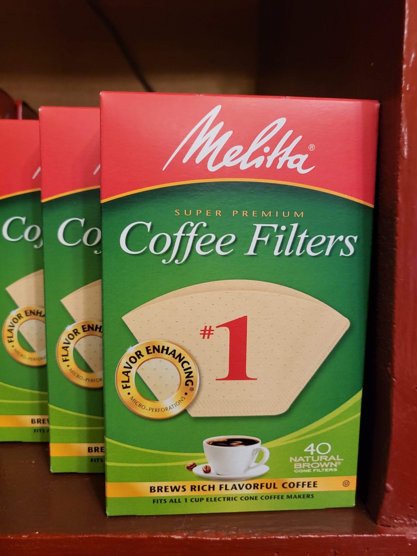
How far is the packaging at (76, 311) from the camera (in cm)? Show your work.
Edges: (69, 106), (76, 472)
Actual size ≈ 14.6 cm
Apparent size = √((76 - 69)² + (472 - 106)²) = 366 px
Focal length ≈ 420 px
Distance from the camera = focal length · actual size / apparent size = 420 · 14.6 / 366 = 16.8 cm
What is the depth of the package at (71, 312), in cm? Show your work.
Edges: (69, 108), (76, 473)
Actual size ≈ 14.6 cm
Apparent size = √((76 - 69)² + (473 - 108)²) = 365 px
Distance from the camera = focal length · actual size / apparent size = 420 · 14.6 / 365 = 16.8 cm
